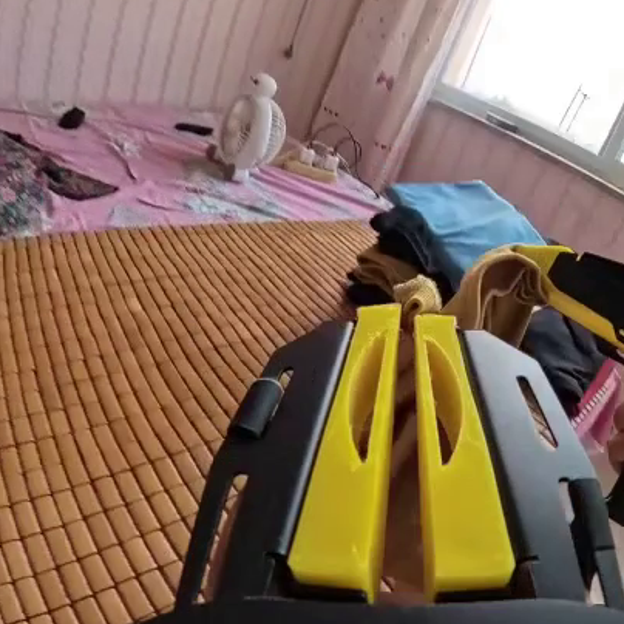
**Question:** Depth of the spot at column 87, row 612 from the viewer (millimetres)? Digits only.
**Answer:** 317

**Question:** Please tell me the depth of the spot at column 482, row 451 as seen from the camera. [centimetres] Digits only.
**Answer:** 7.5

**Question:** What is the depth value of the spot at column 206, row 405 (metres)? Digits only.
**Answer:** 0.562

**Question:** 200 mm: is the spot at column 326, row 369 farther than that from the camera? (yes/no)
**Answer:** No

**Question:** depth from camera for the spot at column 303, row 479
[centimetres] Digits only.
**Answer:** 7.6

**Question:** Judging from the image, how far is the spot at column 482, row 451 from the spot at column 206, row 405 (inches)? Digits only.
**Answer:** 20.6

